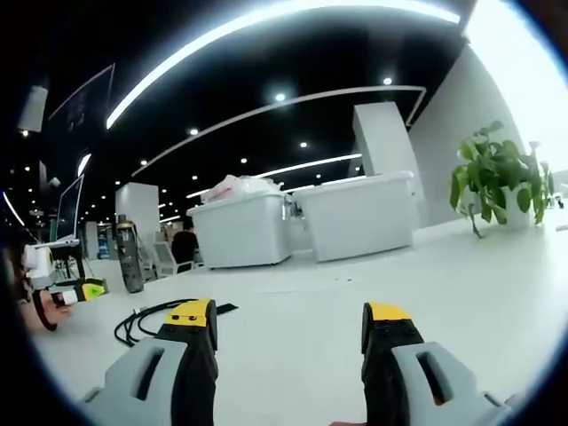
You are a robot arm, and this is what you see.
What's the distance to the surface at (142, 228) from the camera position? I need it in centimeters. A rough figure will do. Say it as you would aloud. three hundred fifty centimetres
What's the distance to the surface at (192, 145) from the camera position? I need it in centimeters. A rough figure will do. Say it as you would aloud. three hundred thirty-seven centimetres
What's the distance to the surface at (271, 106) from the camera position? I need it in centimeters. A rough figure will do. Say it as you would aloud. two hundred forty-nine centimetres
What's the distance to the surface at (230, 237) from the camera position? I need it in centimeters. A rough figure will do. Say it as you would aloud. sixty-nine centimetres
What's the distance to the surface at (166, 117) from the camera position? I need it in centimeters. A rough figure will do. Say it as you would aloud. two hundred twenty-nine centimetres
